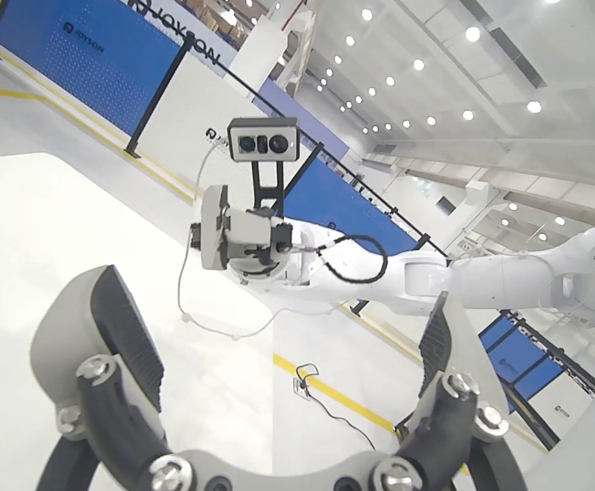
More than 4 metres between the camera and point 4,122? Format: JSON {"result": false}
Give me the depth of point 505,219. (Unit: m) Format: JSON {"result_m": 5.5}
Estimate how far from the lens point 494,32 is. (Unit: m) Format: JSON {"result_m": 4.0}
